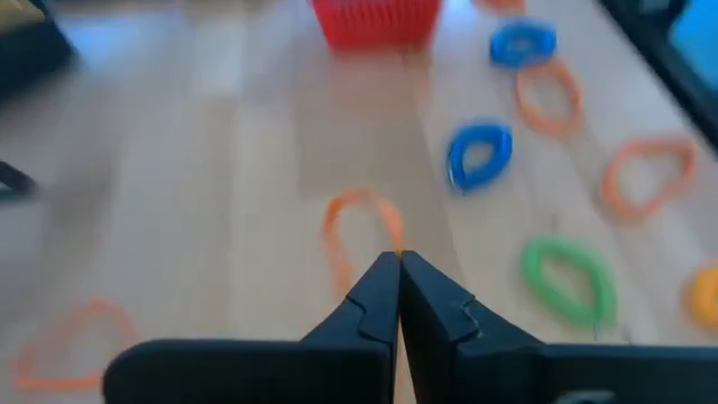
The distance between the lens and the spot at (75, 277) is 0.235 m.
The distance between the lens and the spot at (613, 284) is 0.203 m.
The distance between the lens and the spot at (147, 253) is 0.240 m.
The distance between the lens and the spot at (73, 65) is 0.341 m.
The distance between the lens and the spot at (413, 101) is 0.286 m.
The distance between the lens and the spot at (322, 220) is 0.241 m.
